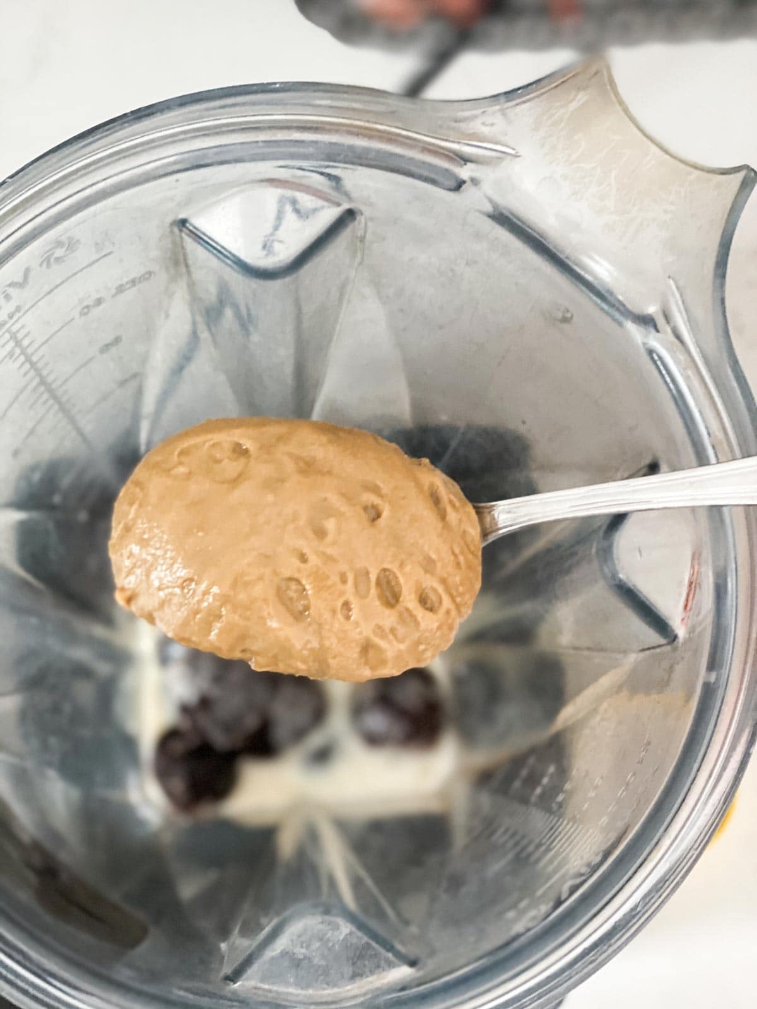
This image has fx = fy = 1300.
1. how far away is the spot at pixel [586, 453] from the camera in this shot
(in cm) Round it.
24
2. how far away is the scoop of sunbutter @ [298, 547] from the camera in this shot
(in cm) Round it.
21
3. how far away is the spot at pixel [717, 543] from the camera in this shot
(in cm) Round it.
23
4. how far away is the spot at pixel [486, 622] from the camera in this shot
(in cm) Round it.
27
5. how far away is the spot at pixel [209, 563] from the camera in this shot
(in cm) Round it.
21
